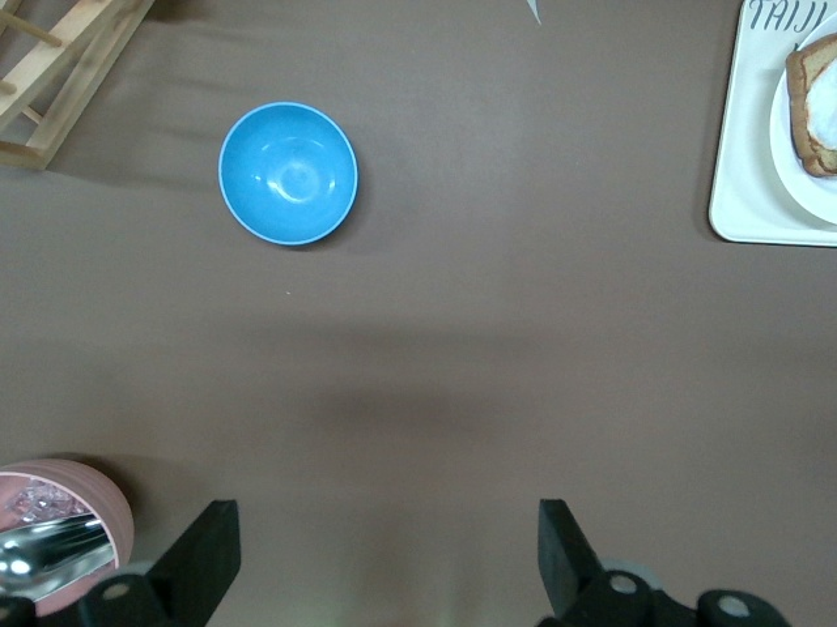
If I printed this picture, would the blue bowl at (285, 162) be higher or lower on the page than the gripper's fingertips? In the picture, the blue bowl at (285, 162) appears higher than the gripper's fingertips.
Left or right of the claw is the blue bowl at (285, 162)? Hmm, left.
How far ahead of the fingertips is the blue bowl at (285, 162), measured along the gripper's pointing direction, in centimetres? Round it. 38 centimetres ahead.
